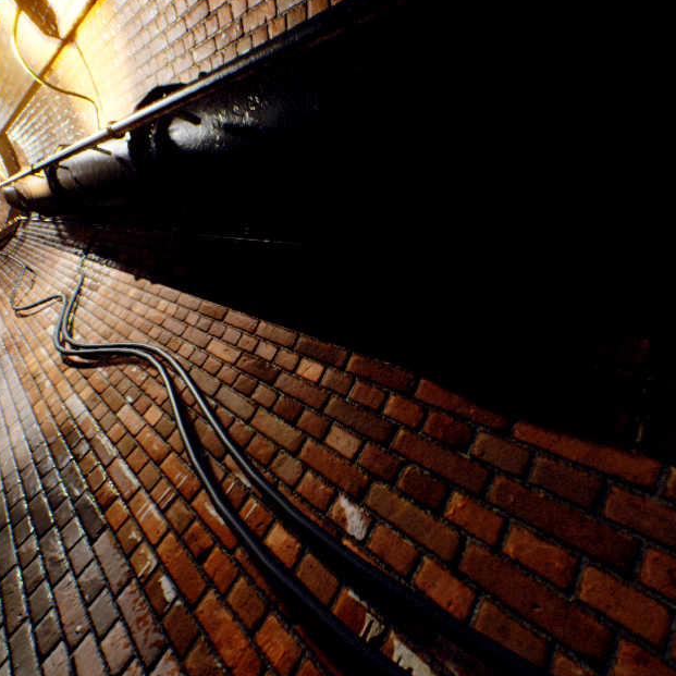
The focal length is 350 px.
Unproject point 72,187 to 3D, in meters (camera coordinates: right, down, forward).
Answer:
(-1.98, -1.12, 2.58)

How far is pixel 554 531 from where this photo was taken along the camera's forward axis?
2.75 ft

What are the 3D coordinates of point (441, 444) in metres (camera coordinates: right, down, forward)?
(0.32, 0.33, 1.07)

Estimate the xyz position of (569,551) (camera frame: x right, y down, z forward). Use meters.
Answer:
(0.53, 0.49, 0.81)

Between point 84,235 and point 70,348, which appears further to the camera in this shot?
point 84,235

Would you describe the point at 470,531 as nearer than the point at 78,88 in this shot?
Yes

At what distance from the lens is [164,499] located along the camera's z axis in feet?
4.74

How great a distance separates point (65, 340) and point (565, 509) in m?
3.65

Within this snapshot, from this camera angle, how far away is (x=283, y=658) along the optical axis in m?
0.93

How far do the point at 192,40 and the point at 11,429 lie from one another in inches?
114

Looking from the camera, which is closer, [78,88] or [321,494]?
[321,494]

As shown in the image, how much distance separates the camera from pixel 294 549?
1099mm

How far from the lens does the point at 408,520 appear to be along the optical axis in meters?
1.00

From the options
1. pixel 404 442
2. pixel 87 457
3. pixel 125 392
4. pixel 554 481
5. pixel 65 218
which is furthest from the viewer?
pixel 65 218

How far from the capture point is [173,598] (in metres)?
1.16

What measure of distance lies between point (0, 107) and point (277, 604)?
9036 mm

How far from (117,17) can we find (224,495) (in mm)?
3784

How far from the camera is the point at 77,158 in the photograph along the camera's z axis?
7.76 feet

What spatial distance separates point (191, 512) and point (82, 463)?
0.90 meters

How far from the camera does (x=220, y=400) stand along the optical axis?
1.67 m

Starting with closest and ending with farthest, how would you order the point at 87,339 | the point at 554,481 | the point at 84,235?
the point at 554,481 → the point at 87,339 → the point at 84,235

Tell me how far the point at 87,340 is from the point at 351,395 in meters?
2.56

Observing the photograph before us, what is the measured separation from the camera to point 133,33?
2.78 meters
